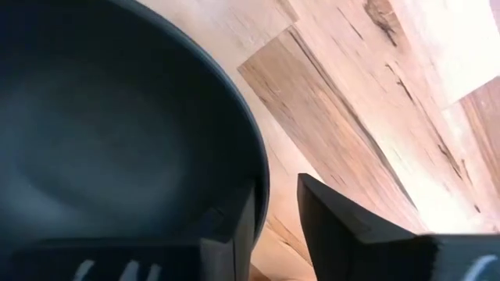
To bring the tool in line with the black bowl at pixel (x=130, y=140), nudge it left.
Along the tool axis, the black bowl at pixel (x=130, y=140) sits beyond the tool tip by 3.9cm.
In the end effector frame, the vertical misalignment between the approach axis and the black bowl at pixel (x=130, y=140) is 0.6cm up.
